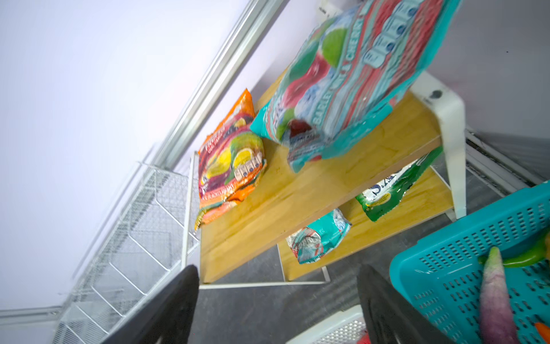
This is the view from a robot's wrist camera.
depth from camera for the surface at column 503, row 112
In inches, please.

Estimated at 11.8 inches.

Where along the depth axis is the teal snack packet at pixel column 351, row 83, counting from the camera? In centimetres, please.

Maybe 11.7 centimetres.

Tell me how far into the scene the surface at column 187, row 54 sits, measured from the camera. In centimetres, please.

The surface at column 187, row 54 sits about 30.2 centimetres away.

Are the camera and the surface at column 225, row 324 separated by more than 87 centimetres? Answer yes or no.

no

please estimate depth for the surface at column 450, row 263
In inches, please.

The depth is 12.4 inches.

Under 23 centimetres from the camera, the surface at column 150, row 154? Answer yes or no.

no

